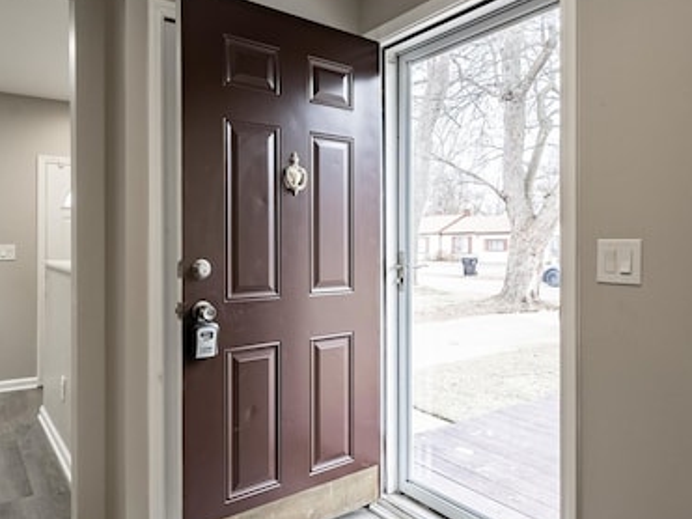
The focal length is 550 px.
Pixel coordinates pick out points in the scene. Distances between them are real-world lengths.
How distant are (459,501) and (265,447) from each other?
902mm

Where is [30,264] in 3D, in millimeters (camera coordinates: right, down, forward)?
(-2570, 35, 4500)

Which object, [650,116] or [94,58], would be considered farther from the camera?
[94,58]

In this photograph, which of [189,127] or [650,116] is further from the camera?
[189,127]

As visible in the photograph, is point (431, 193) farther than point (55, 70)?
No

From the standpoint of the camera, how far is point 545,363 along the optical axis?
206cm

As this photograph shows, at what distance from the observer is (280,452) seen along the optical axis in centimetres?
212

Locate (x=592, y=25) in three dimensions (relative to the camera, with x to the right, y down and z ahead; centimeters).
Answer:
(73, -69, 159)

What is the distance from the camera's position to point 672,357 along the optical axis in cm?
143

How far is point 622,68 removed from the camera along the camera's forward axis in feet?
4.98

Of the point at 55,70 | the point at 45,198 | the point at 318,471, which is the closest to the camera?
the point at 318,471

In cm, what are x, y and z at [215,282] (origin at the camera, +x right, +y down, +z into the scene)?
(-46, 8, 195)

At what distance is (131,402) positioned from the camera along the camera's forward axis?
1970 millimetres

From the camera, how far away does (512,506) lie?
2217mm

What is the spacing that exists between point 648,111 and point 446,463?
5.74 feet

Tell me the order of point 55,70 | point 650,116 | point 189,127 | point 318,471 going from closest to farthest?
point 650,116 < point 189,127 < point 318,471 < point 55,70

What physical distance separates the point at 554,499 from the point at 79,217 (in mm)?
2109

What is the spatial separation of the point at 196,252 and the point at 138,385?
53 centimetres

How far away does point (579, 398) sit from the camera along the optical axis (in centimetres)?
166

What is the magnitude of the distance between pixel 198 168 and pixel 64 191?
3284 mm

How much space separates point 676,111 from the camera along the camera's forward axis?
140 centimetres

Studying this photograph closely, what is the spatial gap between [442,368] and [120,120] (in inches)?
67.2

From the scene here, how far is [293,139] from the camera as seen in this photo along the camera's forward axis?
212cm
